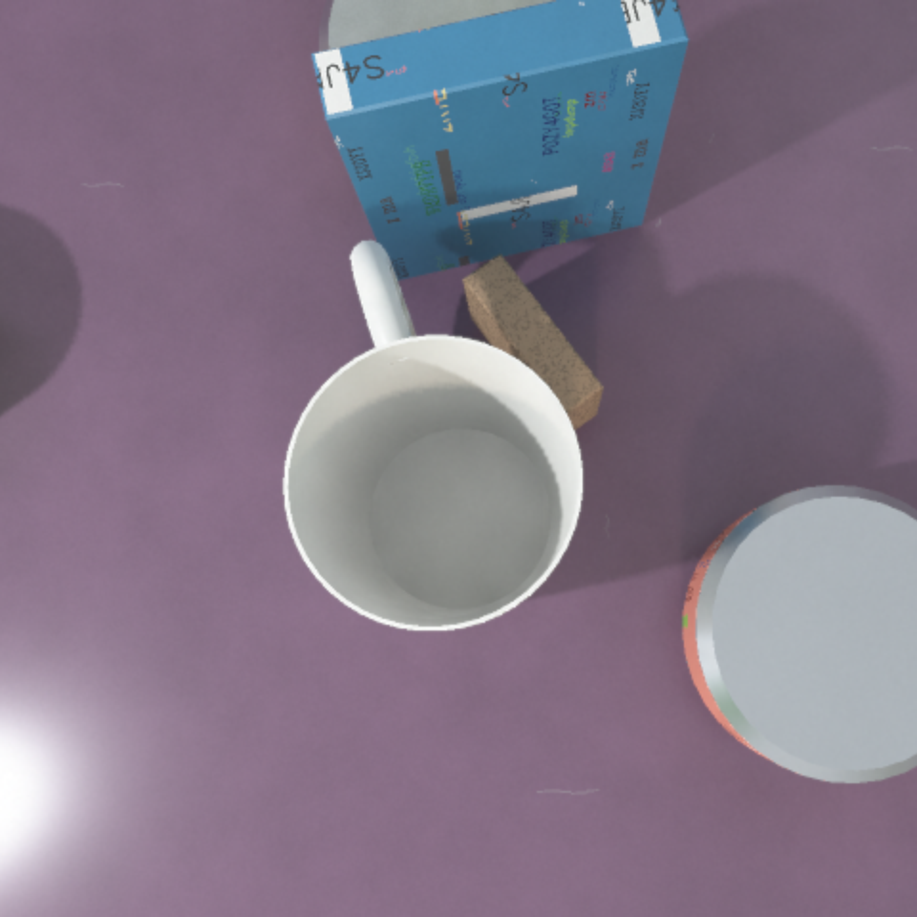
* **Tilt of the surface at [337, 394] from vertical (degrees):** 1
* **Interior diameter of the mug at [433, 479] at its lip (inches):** 3
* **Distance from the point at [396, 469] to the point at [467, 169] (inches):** 4
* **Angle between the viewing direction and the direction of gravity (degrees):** 11
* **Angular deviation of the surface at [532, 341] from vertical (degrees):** 90
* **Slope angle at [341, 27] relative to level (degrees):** 0
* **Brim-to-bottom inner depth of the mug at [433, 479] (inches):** 3
